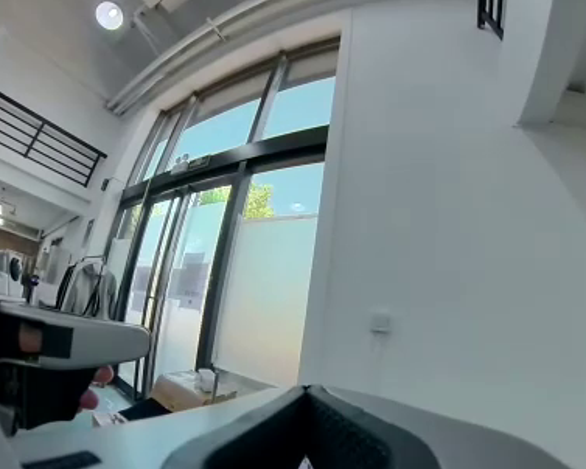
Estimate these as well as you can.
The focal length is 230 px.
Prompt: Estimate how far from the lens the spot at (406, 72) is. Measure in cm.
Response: Somewhere near 145.5 centimetres.

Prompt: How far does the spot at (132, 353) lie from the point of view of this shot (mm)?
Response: Approximately 109 millimetres.

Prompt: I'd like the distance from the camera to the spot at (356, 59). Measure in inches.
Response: Roughly 68.1 inches from the viewpoint.

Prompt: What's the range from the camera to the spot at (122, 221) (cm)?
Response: It's about 325.3 centimetres away.

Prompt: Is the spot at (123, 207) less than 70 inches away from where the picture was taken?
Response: no

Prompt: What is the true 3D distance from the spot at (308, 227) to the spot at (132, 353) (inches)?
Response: About 62.3 inches.

